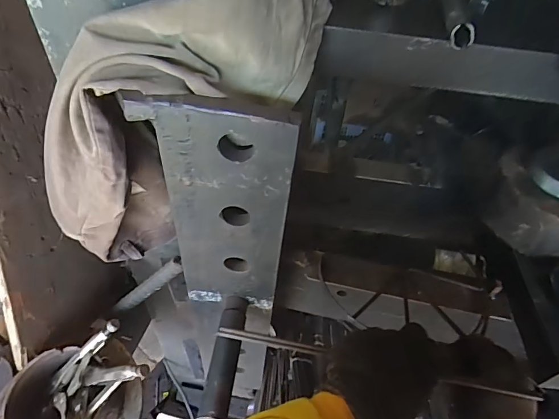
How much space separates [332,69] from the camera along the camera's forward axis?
1.186 feet

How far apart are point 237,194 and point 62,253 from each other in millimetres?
328

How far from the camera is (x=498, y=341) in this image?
55.8cm

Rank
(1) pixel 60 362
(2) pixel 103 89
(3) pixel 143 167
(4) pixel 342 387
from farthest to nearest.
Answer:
(1) pixel 60 362 > (3) pixel 143 167 > (4) pixel 342 387 > (2) pixel 103 89

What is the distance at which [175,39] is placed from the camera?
1.064 ft

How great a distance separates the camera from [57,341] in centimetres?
53.4

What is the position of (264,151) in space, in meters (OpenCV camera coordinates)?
(-0.013, -0.051, 0.341)

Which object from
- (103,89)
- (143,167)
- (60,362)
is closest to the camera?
(103,89)

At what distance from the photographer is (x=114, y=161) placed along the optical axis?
349 mm

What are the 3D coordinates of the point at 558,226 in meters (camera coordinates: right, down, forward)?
(0.343, 0.021, 0.479)

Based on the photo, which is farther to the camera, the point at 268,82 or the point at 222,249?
the point at 222,249

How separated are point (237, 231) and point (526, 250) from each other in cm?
38.7

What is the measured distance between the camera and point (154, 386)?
1.288 m

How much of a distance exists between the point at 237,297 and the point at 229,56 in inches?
13.12

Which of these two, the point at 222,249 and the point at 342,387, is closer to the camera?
the point at 342,387

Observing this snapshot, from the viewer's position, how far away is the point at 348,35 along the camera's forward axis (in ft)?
1.107

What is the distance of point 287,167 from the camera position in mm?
352

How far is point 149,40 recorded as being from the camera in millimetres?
321

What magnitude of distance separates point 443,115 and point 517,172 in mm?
1254

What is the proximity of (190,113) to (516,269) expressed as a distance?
1.550ft

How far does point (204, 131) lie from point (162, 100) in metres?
0.041

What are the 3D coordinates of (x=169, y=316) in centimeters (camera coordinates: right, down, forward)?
(-24.3, 23.5, 85.8)

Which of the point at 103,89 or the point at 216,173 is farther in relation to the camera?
the point at 216,173
